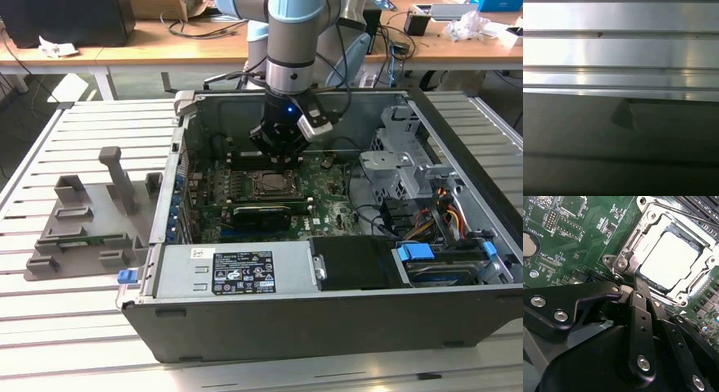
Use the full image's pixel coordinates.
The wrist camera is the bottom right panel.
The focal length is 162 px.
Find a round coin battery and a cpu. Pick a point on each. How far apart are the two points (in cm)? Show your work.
Round coin battery: at (524, 244), depth ≈ 13.1 cm
Cpu: at (670, 261), depth ≈ 14.5 cm
Difference across the image ≈ 12.4 cm
Depth difference = 14.5 - 13.1 = 1.4 cm
Total distance = √(difference across the image² + depth difference²) = √(12.4² + 1.4²) = 12.5 cm
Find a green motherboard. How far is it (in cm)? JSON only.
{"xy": [585, 232], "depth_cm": 13.6}
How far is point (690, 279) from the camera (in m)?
0.16
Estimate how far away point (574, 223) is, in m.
0.13
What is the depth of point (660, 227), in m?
0.13
